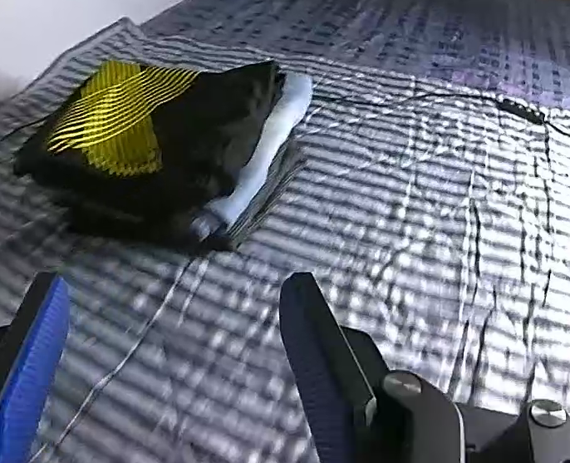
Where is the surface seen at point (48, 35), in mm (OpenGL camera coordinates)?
(-395, 330, -753)

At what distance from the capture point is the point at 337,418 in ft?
0.285

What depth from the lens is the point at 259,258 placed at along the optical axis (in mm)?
517

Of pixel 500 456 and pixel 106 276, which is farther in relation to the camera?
pixel 106 276

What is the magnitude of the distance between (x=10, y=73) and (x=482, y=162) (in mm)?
725

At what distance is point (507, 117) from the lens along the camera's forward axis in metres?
0.691

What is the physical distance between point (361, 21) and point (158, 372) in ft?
2.666

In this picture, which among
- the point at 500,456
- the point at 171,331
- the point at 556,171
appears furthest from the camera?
the point at 556,171

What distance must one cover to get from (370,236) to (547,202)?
23.4 centimetres

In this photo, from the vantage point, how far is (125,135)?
49.9 cm

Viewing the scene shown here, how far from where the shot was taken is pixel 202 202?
45.7cm

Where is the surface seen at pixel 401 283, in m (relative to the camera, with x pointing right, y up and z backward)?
(0.115, -0.053, -0.493)

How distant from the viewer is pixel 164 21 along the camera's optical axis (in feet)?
3.214

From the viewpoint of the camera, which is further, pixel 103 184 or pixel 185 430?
pixel 103 184

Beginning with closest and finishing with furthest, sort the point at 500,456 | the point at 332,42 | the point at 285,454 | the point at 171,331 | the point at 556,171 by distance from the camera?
the point at 500,456 → the point at 285,454 → the point at 171,331 → the point at 556,171 → the point at 332,42

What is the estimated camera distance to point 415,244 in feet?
1.733

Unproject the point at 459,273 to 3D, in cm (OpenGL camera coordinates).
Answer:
(17.8, -4.7, -50.0)

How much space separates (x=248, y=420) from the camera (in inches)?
15.65

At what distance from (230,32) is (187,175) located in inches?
22.67

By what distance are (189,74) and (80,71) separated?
0.945 feet

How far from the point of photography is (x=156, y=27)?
957 mm

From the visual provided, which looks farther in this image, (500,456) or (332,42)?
(332,42)

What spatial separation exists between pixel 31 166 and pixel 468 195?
489 mm
